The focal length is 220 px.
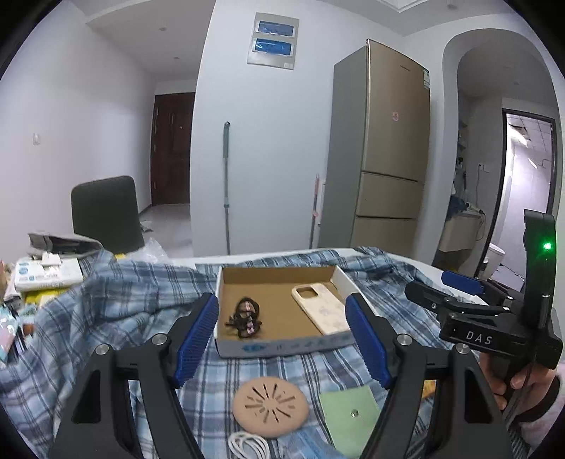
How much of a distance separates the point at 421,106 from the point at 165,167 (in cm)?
393.1

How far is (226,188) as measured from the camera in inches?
53.93

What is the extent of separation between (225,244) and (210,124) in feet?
2.77

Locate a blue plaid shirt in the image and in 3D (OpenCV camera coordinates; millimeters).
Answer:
[117,304], at (-254, 101, 251)

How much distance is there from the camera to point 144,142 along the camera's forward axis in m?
2.92

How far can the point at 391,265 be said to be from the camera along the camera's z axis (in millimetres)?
445

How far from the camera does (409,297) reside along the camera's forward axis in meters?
0.17

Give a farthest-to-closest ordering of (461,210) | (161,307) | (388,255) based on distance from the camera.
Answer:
(461,210) → (388,255) → (161,307)

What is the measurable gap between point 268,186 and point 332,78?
958mm

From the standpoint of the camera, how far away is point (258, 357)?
10.20 inches

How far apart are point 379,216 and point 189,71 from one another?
364.3cm

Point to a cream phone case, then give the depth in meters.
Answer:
(323, 309), 0.352 meters

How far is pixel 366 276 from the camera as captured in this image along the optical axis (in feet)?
1.56

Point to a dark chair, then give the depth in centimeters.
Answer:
(106, 215), 74.2 centimeters

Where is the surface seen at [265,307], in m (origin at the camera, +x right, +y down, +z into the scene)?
(-0.030, 0.119, 0.359)

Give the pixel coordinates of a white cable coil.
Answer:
(249, 447)

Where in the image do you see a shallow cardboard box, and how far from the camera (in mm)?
[226,282], 406 mm

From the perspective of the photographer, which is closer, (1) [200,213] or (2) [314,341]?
(2) [314,341]

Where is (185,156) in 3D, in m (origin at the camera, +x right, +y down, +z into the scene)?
(-1.735, -1.468, 3.443)

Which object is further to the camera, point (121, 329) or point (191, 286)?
point (191, 286)

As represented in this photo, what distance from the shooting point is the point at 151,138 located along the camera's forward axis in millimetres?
3160

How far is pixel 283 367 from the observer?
0.811 ft

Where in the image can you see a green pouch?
[350,417]
